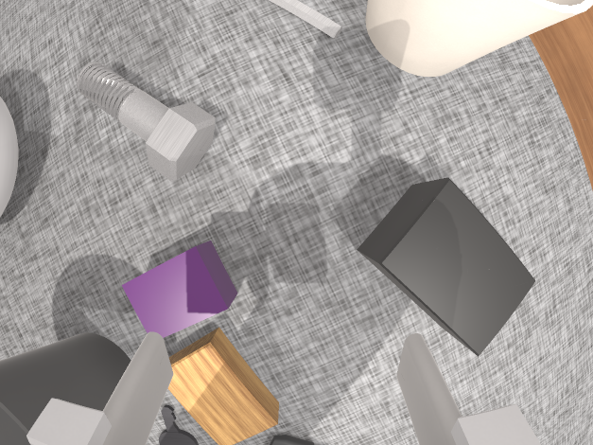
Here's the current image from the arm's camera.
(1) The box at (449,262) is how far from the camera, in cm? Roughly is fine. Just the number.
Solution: 12
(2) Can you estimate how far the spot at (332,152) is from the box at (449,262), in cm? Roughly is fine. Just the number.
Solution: 8
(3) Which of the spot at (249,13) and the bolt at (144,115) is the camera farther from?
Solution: spot at (249,13)
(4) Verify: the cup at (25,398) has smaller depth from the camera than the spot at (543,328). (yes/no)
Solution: Yes
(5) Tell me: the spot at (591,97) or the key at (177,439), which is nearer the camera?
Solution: key at (177,439)
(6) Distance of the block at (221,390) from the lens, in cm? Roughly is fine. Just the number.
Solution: 14
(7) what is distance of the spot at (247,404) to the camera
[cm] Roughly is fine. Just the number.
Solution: 14
